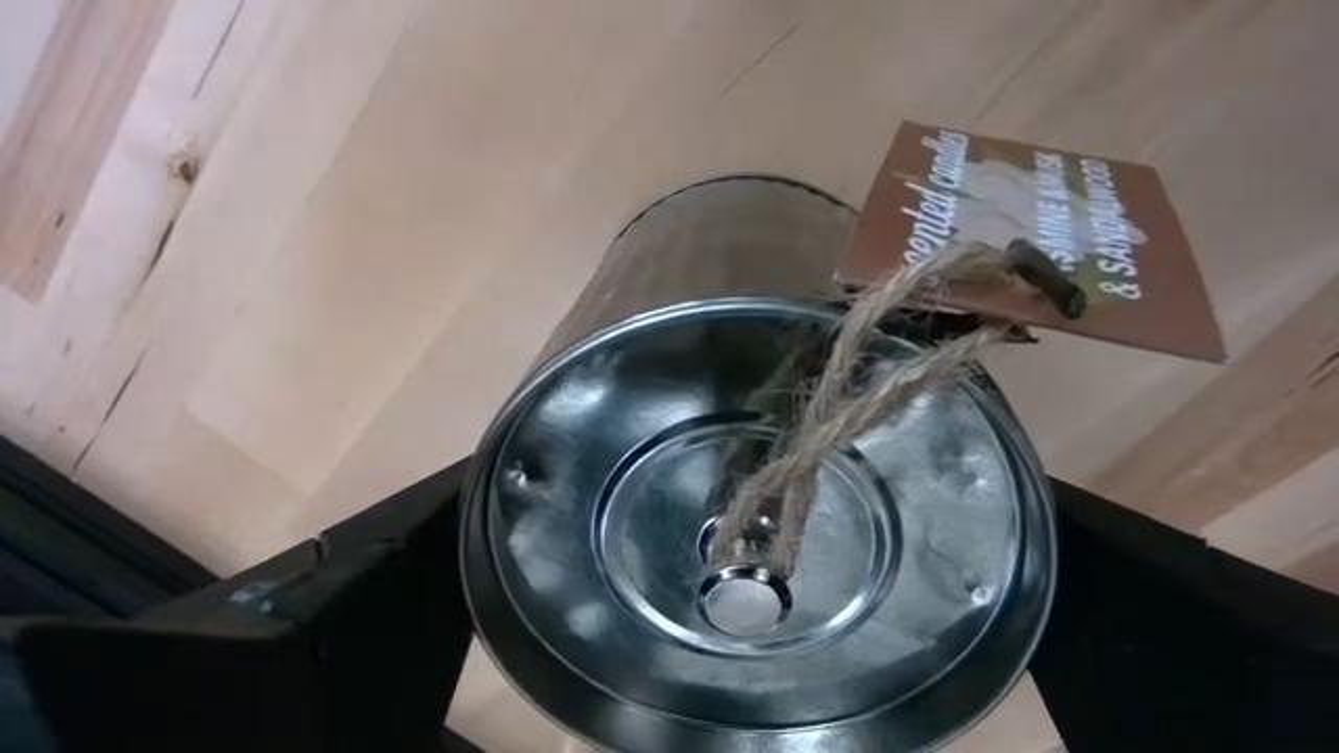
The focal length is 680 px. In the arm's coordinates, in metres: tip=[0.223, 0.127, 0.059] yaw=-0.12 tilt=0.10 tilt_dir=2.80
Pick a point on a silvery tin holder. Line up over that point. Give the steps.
Silvery tin holder: pixel (758, 549)
Going straight down, the gripper lands at: (737, 502)
Gap right in the picture ~ 0.003 m
Gap up in the picture ~ 0.008 m (as if seen from straight overhead; perspective puts the point's pixel below the landing spot)
Picture right, in the arm's axes = (cos(yaw), sin(yaw)) = (cos(-0.12), sin(-0.12)) = (0.993, -0.120)
Picture up, in the arm's axes = (-sin(yaw), cos(yaw)) = (0.120, 0.993)
Move = gap right * picture right + gap up * picture up = 0.003 * (0.993, -0.120) + 0.008 * (0.120, 0.993) = (0.004, 0.008) m
Goal = tip + move = (0.223, 0.127) + (0.004, 0.008) = (0.227, 0.135) m
Length of the move = sqrt(0.004**2 + 0.008**2) = 0.009 m
Lined up to begin with (within 0.02 m)? 0.009 < 0.02, so yes
